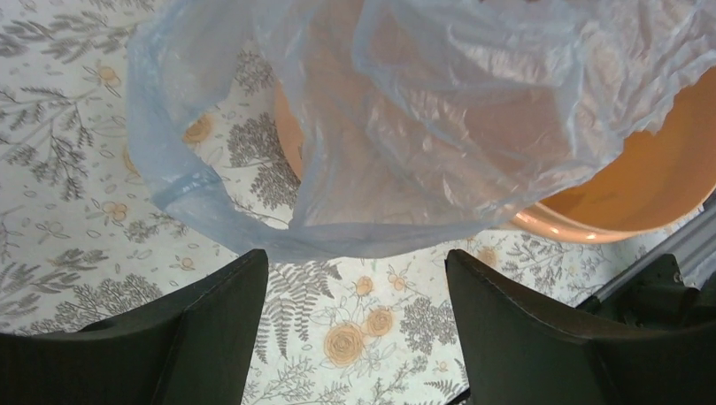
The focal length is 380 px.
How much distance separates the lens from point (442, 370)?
39.5cm

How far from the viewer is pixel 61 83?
0.956 ft

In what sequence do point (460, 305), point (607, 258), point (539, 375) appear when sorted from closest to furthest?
point (539, 375), point (460, 305), point (607, 258)

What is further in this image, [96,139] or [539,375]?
[96,139]

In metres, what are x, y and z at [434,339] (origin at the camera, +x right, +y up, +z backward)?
(0.081, -0.143, -0.394)

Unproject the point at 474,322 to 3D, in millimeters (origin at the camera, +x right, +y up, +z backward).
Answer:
(35, -36, -114)

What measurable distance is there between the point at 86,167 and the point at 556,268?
502mm

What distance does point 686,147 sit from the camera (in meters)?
0.206

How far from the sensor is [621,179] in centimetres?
21.8

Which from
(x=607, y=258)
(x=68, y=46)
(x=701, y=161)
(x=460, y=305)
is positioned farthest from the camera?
(x=607, y=258)

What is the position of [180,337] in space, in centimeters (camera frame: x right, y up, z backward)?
(-3.7, -2.8, -7.9)

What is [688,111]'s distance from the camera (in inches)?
8.47

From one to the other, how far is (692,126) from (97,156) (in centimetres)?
40.0

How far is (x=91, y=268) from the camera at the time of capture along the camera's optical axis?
0.288 metres

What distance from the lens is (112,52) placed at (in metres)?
0.306

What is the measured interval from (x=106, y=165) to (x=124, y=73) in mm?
76

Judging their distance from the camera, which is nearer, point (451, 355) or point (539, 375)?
point (539, 375)

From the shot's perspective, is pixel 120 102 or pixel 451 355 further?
pixel 451 355

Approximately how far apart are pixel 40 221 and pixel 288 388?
234 millimetres

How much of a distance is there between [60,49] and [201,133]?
0.115 meters

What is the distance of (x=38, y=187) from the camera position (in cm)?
28.0

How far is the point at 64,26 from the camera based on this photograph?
0.295 metres

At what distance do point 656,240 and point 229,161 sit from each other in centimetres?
60.4
